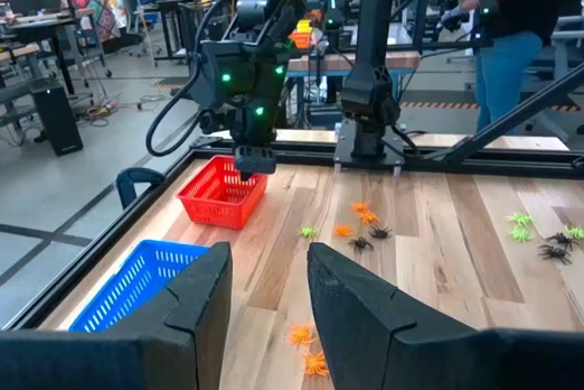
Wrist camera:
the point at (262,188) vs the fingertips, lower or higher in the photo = higher
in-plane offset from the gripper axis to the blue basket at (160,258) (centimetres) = left: 11.6 / down: 18.0
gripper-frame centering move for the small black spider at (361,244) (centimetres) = right: 15.9 / down: 18.0
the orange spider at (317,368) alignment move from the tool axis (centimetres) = right: 6.5 / down: 22.5
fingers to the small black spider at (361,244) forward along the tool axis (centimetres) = 36.0
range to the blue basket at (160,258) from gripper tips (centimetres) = 38.6
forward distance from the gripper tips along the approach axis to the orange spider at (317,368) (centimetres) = 18.2
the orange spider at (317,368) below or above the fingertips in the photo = below
